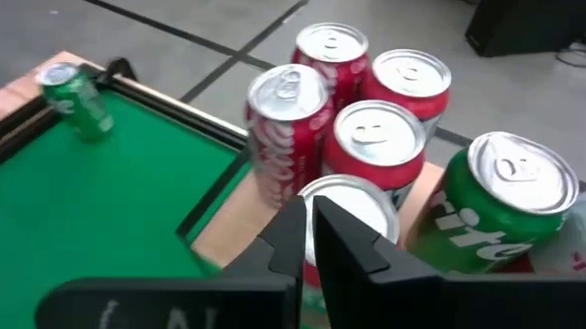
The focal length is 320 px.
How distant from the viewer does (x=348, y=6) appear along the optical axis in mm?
2359

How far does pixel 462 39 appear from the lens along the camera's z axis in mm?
2104

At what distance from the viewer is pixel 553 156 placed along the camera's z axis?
0.184m

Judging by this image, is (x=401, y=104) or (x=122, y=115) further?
(x=122, y=115)

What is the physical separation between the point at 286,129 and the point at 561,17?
2383 mm

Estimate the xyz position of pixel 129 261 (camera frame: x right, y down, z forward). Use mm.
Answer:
(-216, 128, 417)

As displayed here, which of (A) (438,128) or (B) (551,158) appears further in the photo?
(A) (438,128)

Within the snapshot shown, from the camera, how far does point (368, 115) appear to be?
0.205 metres

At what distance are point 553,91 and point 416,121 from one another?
216.0cm

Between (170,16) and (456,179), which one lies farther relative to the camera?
(170,16)

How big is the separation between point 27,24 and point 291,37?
6.359ft

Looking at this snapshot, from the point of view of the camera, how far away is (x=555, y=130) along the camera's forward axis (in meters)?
1.643

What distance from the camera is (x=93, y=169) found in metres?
0.502

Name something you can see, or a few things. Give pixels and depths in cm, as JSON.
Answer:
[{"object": "can tops", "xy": [365, 139], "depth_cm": 19.4}]

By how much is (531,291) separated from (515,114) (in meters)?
2.049

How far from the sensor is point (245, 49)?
205.6 cm

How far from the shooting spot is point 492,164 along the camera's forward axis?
18.1 centimetres

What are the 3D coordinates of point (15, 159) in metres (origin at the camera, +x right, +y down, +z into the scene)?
(-0.464, -0.009, 0.515)
